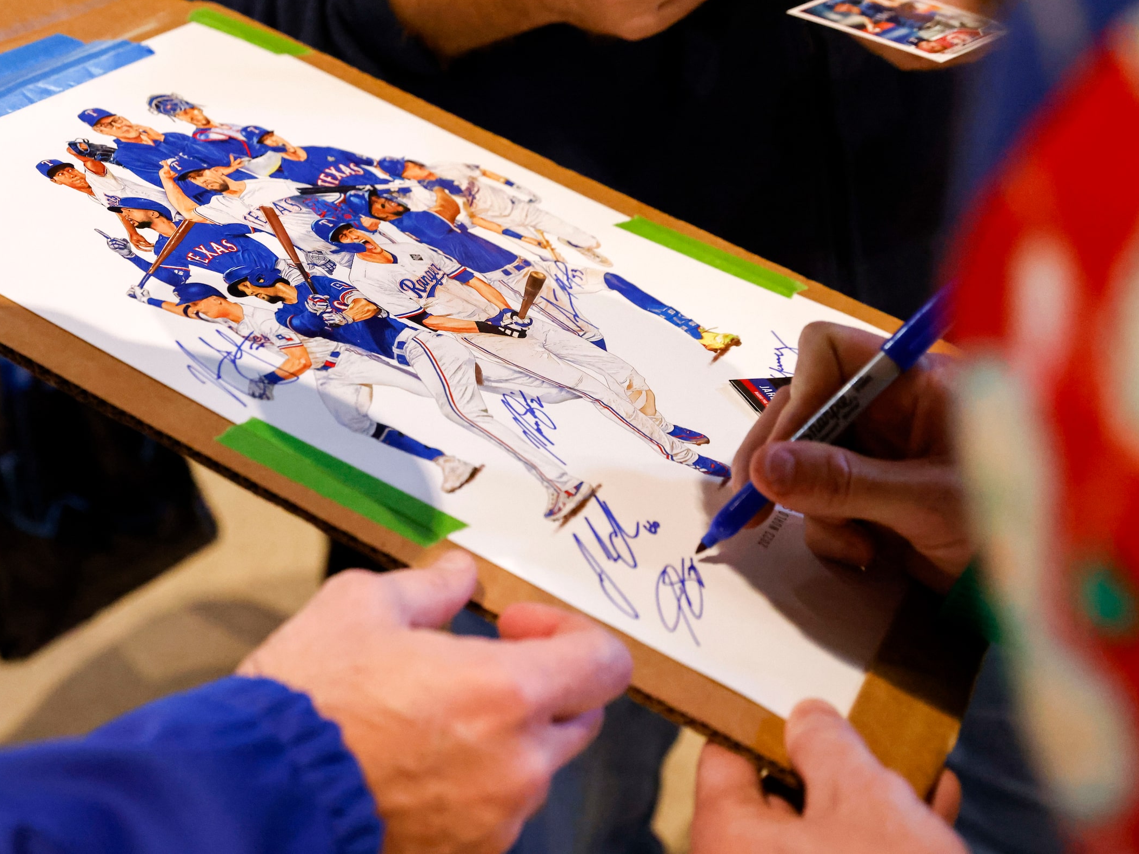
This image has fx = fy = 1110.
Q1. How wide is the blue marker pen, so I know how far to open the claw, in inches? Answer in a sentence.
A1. I'd put it at 0.5in.

